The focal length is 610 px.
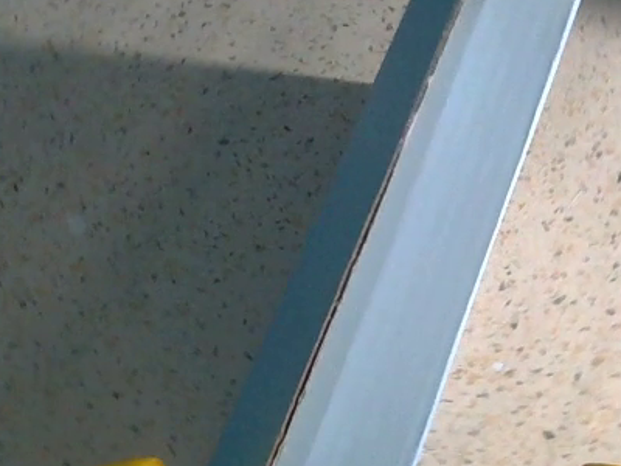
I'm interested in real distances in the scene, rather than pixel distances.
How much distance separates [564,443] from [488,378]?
43 millimetres

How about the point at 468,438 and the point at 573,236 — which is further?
the point at 573,236

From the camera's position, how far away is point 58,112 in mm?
284

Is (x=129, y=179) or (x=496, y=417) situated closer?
(x=496, y=417)

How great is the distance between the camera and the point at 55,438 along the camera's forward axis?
0.25 meters

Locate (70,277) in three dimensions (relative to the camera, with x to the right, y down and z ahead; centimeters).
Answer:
(-10.2, 1.9, 26.5)

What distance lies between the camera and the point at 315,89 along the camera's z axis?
11.29 inches

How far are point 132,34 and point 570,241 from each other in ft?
0.73

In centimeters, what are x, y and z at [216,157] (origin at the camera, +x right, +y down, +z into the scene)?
(-4.2, -3.3, 27.8)

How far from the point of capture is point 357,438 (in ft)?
0.40

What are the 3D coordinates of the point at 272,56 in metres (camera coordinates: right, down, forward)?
(-0.017, -0.082, 0.291)

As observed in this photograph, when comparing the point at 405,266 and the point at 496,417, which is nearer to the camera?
the point at 405,266

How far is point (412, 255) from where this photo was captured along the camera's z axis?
0.13 metres

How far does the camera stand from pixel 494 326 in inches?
10.15

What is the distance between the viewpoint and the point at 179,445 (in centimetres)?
24.7

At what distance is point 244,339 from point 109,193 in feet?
0.29

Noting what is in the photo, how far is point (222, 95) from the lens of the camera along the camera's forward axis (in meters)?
0.29

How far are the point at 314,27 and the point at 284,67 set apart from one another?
2.5 cm

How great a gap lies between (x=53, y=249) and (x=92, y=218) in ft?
0.07

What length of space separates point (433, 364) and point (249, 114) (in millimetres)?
185

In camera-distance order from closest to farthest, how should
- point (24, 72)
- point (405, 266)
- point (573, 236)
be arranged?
point (405, 266) → point (573, 236) → point (24, 72)

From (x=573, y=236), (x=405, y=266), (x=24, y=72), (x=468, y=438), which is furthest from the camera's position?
(x=24, y=72)

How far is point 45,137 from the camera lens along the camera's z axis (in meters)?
0.28
